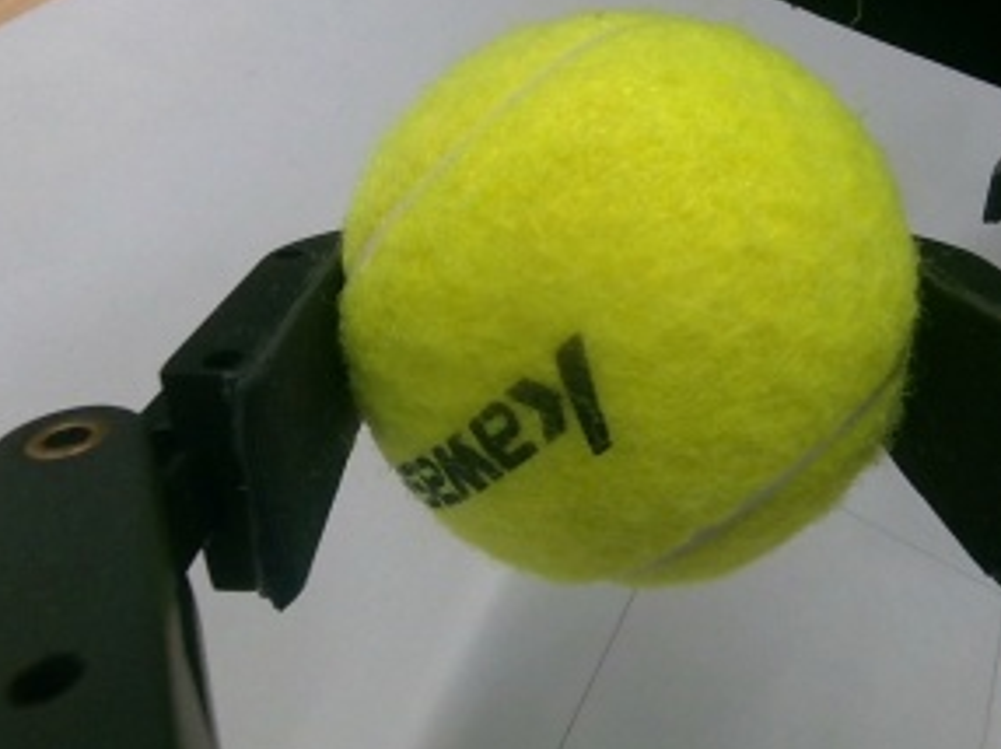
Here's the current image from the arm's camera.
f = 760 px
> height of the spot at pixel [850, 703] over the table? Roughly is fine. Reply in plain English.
Its height is 0.00 meters.
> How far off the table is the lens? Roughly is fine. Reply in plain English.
The camera is at 0.19 meters.
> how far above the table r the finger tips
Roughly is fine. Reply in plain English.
The drop is 0.11 meters.
